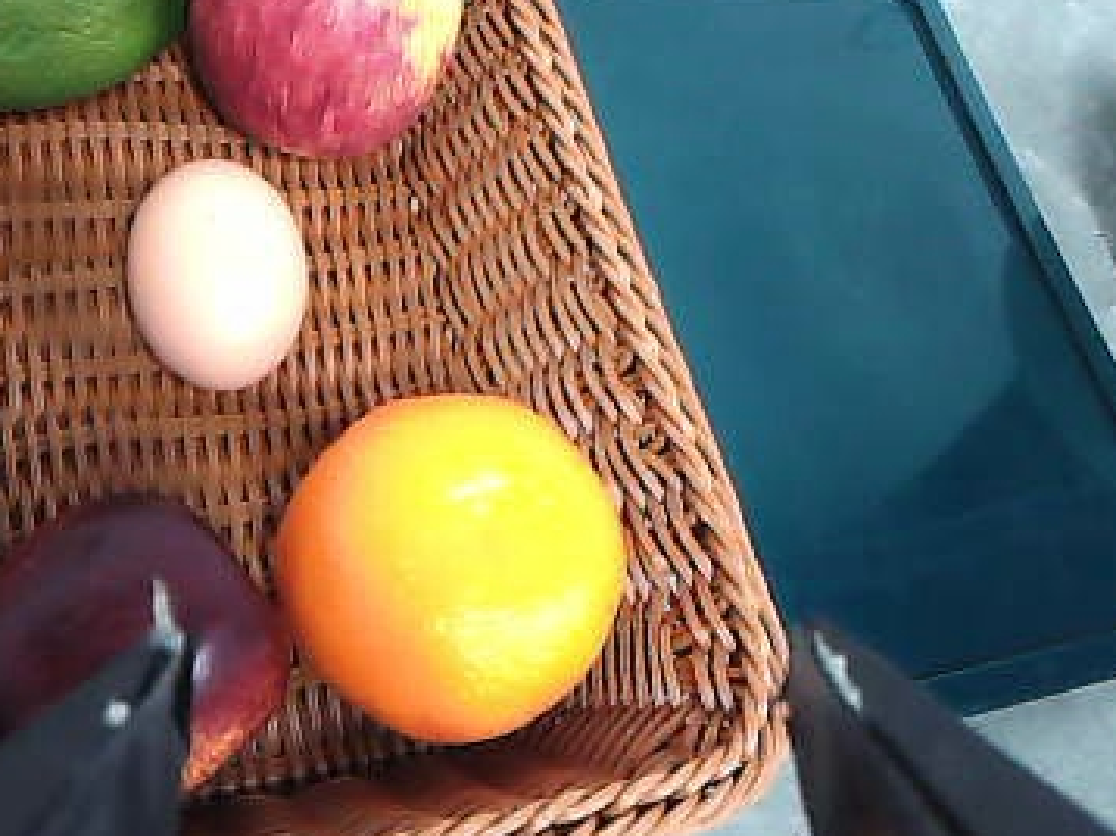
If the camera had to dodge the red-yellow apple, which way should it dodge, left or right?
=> right
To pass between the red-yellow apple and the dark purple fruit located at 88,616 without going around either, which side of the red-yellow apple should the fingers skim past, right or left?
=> left
